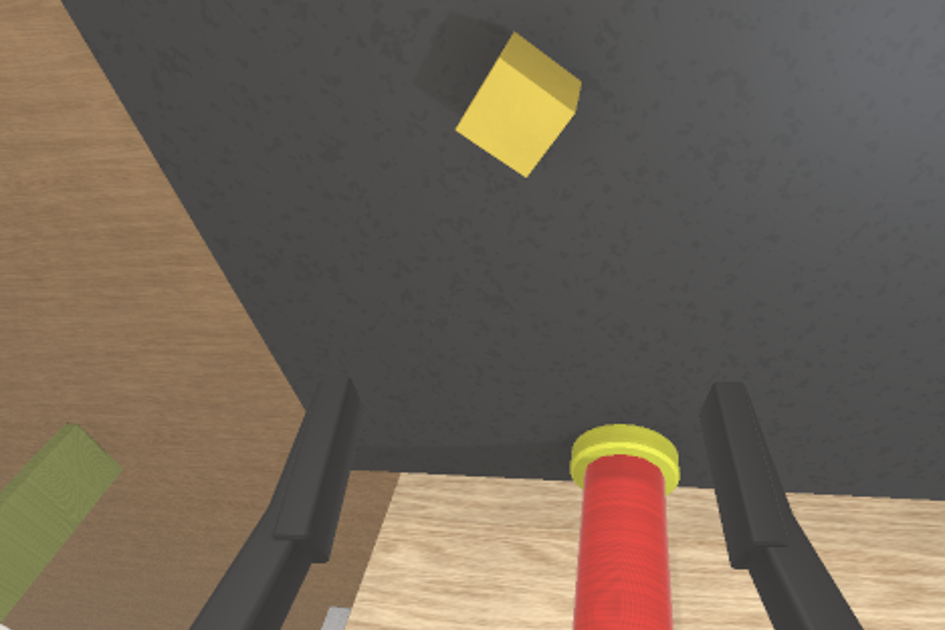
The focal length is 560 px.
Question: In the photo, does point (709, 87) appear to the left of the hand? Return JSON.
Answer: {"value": false}

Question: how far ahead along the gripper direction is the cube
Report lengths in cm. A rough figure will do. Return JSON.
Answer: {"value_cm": 17}

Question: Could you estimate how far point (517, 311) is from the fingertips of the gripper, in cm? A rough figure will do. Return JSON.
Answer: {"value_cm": 26}

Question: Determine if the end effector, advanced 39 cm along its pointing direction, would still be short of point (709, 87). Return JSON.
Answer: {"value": false}

